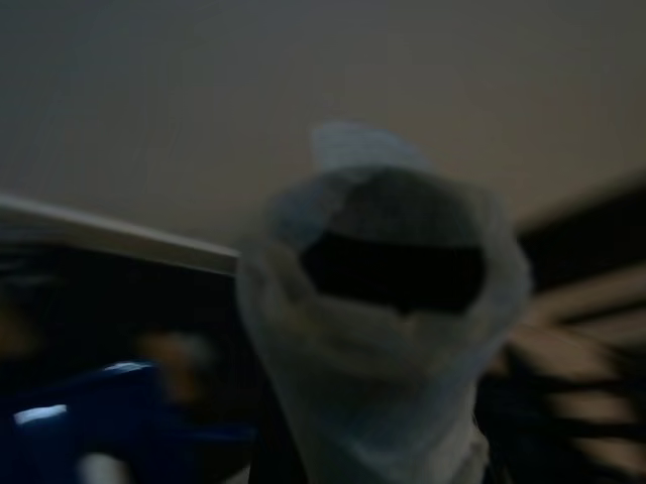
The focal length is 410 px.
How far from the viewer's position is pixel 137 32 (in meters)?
0.365

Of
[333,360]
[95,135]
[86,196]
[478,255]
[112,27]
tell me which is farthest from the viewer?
[86,196]

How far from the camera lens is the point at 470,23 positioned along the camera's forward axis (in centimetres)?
40.6

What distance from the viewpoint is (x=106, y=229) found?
0.629 meters

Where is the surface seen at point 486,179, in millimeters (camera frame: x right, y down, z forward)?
(248, -95, 652)

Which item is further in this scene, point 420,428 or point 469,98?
point 469,98

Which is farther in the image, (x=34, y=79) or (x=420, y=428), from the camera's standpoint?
(x=34, y=79)

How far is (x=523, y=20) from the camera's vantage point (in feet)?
1.350

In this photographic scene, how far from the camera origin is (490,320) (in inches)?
4.15

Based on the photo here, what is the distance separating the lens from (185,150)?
19.96 inches

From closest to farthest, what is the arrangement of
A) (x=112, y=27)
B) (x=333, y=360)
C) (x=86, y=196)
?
(x=333, y=360)
(x=112, y=27)
(x=86, y=196)

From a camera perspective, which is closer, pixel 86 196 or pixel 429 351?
pixel 429 351

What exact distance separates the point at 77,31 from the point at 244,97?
0.521ft

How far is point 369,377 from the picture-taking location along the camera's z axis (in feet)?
0.259

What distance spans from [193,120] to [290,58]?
0.442 ft

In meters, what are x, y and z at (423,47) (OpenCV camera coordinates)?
(0.097, -0.198, 0.423)

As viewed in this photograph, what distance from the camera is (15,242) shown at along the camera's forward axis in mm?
580

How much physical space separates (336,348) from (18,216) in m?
0.645

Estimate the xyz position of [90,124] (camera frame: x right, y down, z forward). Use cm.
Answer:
(-26.2, -12.7, 44.8)

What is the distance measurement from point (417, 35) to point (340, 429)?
414 mm

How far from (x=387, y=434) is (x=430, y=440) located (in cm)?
1.0

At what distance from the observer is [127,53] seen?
381 millimetres
